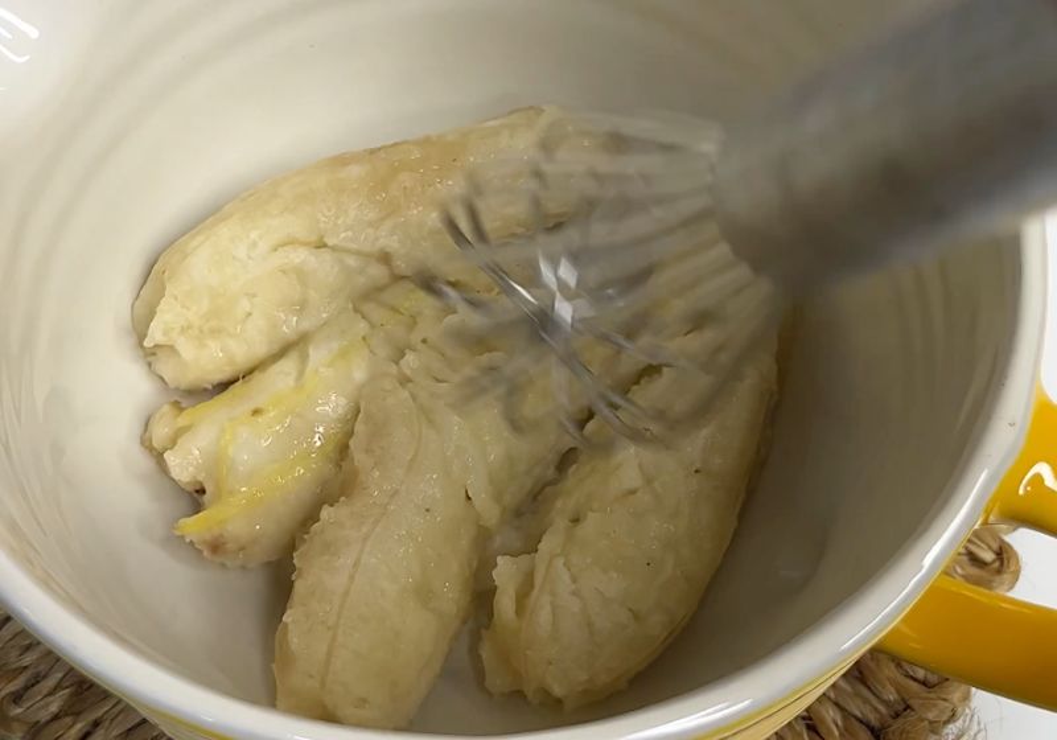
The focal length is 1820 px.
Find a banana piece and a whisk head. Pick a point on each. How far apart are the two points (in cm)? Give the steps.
Banana piece: at (319, 247), depth ≈ 31.2 cm
Whisk head: at (607, 271), depth ≈ 29.7 cm
Offset across the image ≈ 4.9 cm
Depth offset = 31.2 - 29.7 = 1.5 cm
Total distance = √(offset across the image² + depth offset²) = √(4.9² + 1.5²) = 5.1 cm
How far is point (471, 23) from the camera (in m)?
0.331
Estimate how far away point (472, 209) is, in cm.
31.1
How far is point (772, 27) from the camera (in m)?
0.311
